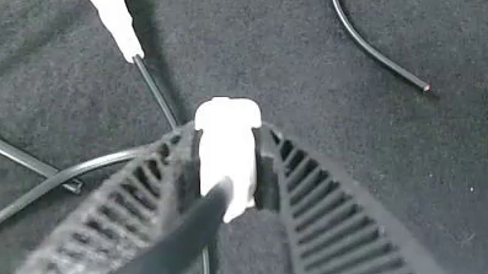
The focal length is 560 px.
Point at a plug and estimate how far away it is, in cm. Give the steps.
Location: (226, 117)
Opposite edges: (199, 160), (255, 160)
Span in the image = 255 − 199 = 56 px
Actual span ≈ 1.3 cm
Distance from the camera = focal length × actual span / span in the image = 560 × 1.3 / 56 = 13.0 cm
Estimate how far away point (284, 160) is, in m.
0.12
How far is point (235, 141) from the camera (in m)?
0.12
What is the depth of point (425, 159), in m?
0.20
